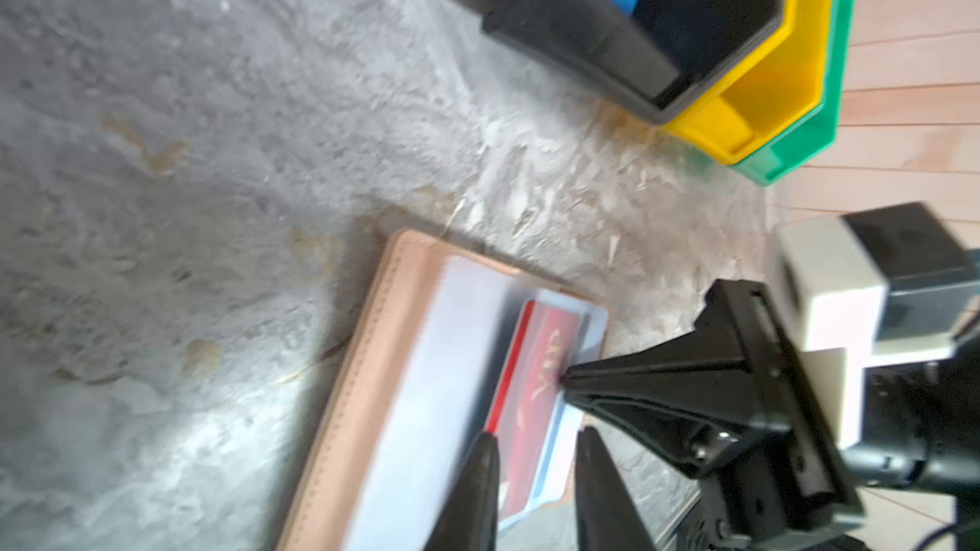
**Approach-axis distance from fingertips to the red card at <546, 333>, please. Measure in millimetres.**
About 79 millimetres along the axis.

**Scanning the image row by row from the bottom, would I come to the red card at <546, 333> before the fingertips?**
No.

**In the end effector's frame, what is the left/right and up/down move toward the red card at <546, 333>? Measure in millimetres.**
The gripper should go 6 millimetres right and 36 millimetres down.

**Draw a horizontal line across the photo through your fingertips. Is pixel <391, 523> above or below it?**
Pixel <391, 523> appears below the fingertips in the photo.

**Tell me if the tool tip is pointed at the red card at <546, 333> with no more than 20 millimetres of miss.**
no

